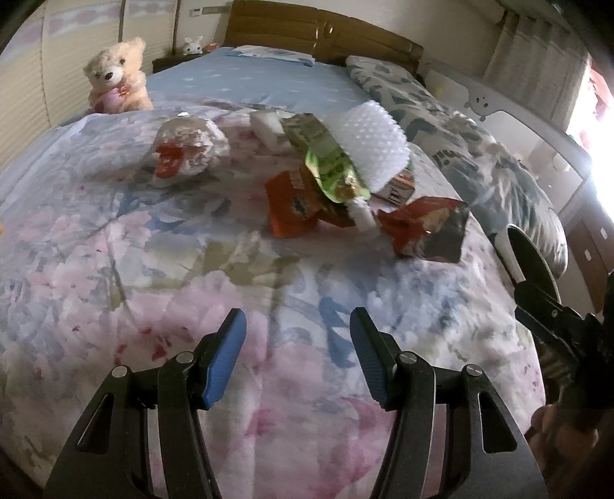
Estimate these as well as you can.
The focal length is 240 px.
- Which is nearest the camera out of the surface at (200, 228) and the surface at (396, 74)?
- the surface at (200, 228)
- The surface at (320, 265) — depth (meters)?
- 0.174 m
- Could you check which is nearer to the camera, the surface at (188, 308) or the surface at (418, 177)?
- the surface at (188, 308)
